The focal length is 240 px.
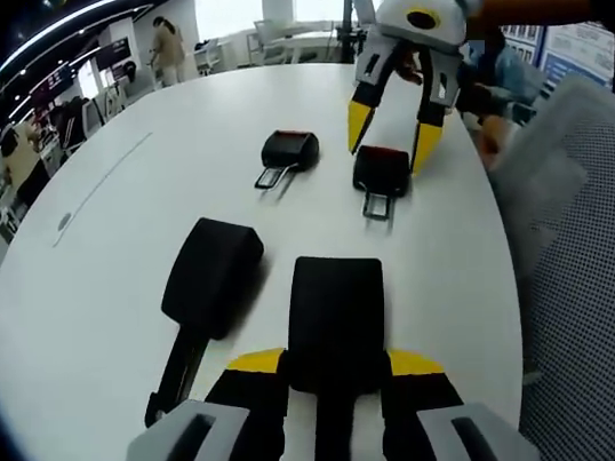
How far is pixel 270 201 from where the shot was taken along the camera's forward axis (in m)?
0.223

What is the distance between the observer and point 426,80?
0.175m

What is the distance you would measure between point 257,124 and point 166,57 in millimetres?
2819

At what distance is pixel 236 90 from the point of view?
1.559 feet

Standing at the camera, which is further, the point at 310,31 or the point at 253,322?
the point at 310,31

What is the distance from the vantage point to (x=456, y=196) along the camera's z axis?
20.9 centimetres

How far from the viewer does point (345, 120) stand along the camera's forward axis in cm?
31.7

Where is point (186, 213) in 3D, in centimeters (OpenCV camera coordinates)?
(-12.5, -1.8, 22.7)

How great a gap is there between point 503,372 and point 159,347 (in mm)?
253

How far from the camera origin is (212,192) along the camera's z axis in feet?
0.794

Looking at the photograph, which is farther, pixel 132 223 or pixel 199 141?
pixel 199 141

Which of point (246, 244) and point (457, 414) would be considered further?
point (246, 244)

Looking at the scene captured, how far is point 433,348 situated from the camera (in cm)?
12.9

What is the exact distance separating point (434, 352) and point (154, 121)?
0.637 meters

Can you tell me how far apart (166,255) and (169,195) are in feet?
0.294

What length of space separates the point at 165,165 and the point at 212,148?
0.076 metres

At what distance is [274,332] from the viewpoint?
0.488 ft

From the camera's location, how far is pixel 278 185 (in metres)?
0.236

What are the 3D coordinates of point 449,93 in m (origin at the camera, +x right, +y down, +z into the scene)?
(0.125, -0.125, 0.164)

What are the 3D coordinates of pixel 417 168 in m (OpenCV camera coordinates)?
(0.100, -0.057, 0.200)

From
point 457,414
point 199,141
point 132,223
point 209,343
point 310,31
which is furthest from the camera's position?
point 310,31

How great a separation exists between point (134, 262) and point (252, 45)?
4078 millimetres

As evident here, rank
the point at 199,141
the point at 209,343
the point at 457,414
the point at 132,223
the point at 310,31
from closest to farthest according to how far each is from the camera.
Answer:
1. the point at 457,414
2. the point at 209,343
3. the point at 132,223
4. the point at 199,141
5. the point at 310,31
